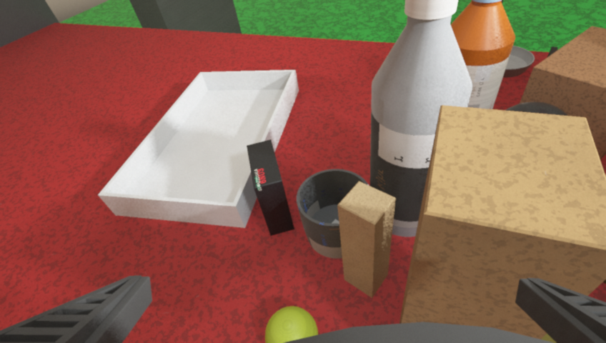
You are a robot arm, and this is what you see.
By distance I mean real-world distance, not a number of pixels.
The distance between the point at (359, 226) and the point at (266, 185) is 0.101 meters.
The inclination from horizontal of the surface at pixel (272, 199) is 90°.
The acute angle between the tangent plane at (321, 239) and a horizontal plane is 88°.
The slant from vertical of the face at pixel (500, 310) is 0°.
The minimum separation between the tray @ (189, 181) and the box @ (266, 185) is 0.005 meters.
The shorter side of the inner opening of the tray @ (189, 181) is 0.157 meters.
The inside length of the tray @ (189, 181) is 0.265 meters.
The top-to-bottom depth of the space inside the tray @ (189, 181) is 0.032 meters.
